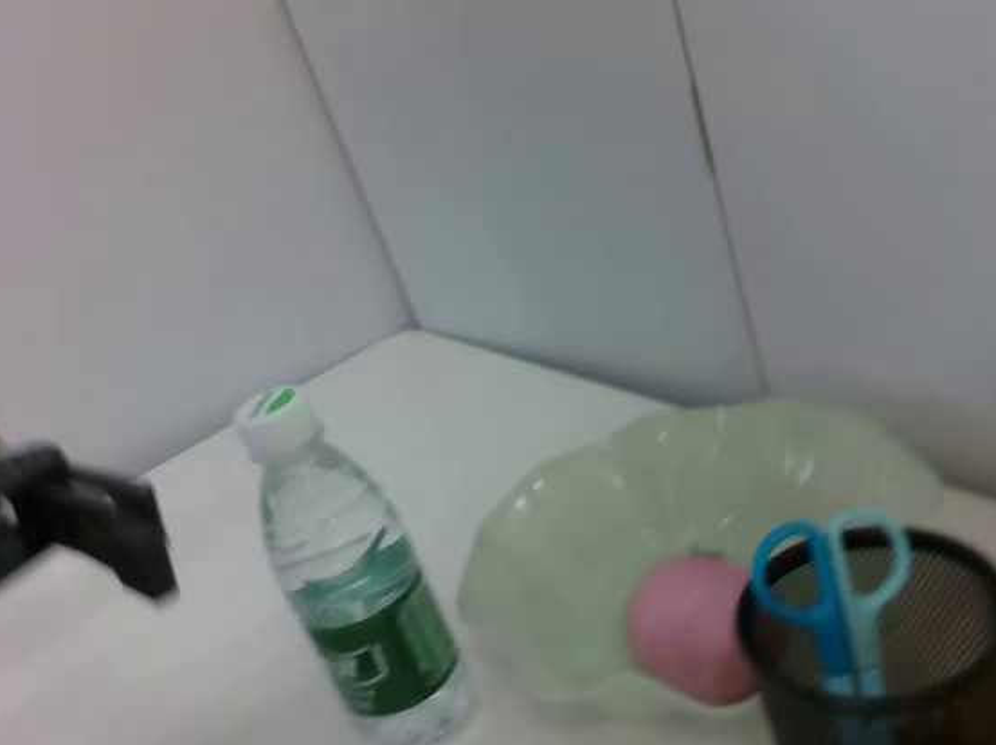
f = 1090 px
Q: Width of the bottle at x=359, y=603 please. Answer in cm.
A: around 5.7cm
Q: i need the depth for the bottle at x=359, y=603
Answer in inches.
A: around 18.1in
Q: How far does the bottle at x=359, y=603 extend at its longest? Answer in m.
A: around 0.178m
